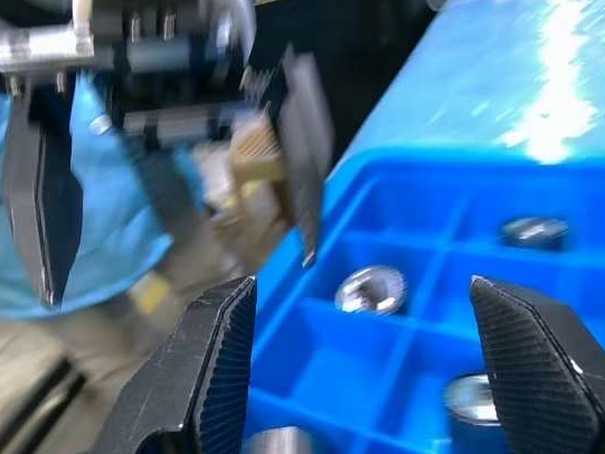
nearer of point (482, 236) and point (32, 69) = point (32, 69)
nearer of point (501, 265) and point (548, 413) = point (548, 413)
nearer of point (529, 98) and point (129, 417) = point (129, 417)
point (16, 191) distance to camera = 13.0 cm
